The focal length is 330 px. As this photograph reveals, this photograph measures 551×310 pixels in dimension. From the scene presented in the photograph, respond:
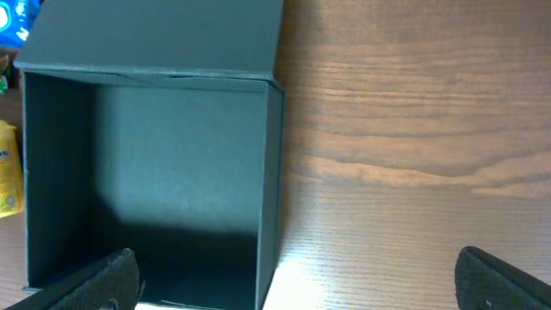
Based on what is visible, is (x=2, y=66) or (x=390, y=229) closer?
(x=390, y=229)

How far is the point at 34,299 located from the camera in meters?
0.070

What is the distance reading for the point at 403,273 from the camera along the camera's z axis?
1.020ft

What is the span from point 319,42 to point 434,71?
0.108m

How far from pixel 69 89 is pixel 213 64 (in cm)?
15.7

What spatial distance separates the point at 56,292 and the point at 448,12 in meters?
0.332

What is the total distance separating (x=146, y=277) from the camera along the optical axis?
30.8 centimetres

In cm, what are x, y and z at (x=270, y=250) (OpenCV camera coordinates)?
(-0.4, 8.6, 29.6)

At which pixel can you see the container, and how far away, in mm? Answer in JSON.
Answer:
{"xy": [181, 166], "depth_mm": 332}

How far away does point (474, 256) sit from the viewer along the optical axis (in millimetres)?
82

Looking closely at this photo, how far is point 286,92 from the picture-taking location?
31.2cm

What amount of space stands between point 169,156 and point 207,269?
11.8cm

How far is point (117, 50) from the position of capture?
25.4 cm

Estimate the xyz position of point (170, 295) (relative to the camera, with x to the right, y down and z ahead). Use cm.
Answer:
(-8.5, 11.4, 27.1)

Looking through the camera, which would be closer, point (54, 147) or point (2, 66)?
point (54, 147)

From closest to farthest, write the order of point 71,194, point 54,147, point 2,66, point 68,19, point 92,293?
1. point 92,293
2. point 68,19
3. point 54,147
4. point 71,194
5. point 2,66

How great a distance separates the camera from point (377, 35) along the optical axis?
0.295 m

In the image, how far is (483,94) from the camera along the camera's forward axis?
0.937ft
